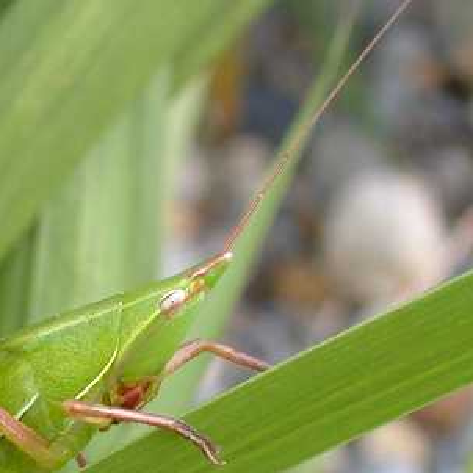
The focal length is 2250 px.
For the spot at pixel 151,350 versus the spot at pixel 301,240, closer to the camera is the spot at pixel 151,350.
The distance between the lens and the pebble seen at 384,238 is 21.3 centimetres.
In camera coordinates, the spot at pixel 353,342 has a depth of 5.6 centimetres.
